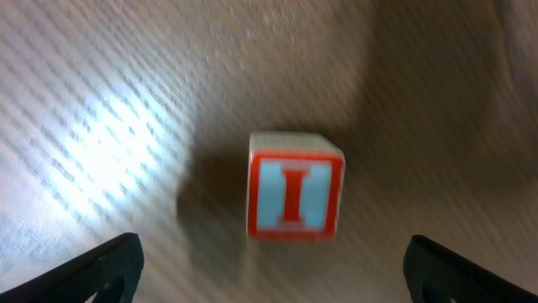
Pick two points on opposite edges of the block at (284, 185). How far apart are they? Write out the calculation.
Actual size ≈ 2.9 cm
Endpoints: (248, 184), (341, 188)
Apparent size = √((341 - 248)² + (188 - 184)²) = 93 px
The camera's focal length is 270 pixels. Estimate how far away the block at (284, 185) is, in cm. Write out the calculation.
Depth = focal length × actual size / apparent size = 270 × 2.9 / 93 = 8.4 cm
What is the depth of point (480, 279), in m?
0.064
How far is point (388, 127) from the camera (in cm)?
11.4
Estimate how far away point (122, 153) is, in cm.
10.8
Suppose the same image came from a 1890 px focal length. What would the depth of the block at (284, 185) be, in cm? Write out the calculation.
Depth = focal length × actual size / apparent size = 1890 × 2.9 / 93 = 58.9 cm
